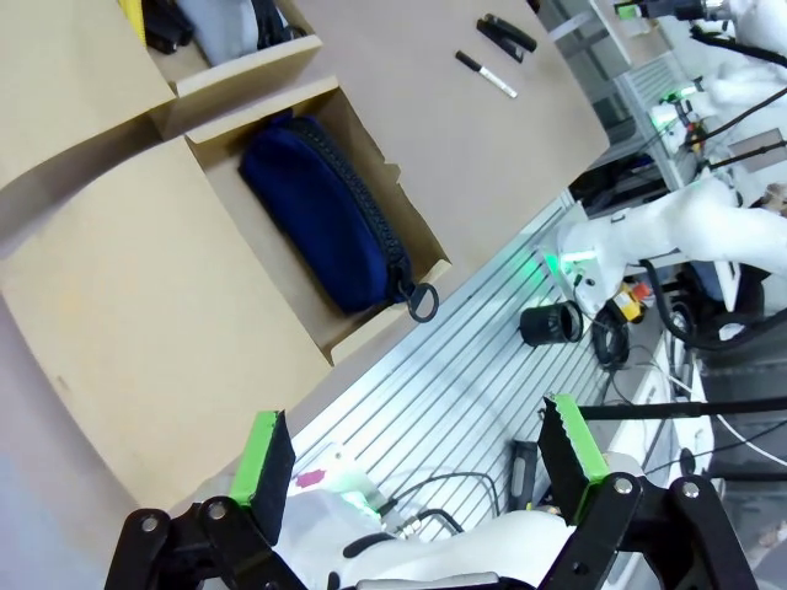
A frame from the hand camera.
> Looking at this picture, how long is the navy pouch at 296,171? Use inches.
8.7
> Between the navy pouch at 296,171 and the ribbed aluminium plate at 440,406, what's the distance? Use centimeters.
46.6
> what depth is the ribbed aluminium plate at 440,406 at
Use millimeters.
730
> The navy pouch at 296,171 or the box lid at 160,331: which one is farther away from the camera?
navy pouch
